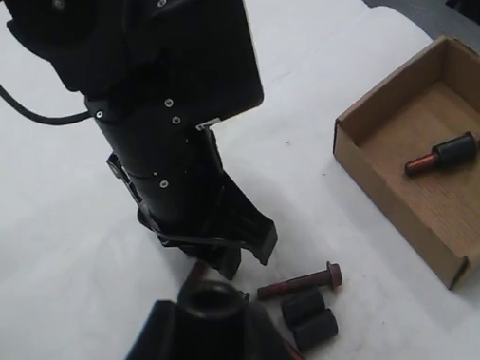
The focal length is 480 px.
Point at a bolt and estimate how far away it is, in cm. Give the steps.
Location: (330, 276)
Edge pixels: (266, 286), (341, 273)
Size in pixels = √((341 − 266)² + (286 − 273)²) = 76 px
True size ≈ 5.7 cm
Depth = focal length × true size / size in pixels = 480 × 5.7 / 76 = 36.0 cm
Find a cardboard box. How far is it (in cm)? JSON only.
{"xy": [454, 214], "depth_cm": 38.1}
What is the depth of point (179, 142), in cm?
28.5
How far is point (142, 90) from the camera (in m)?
0.261
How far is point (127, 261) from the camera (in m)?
0.410
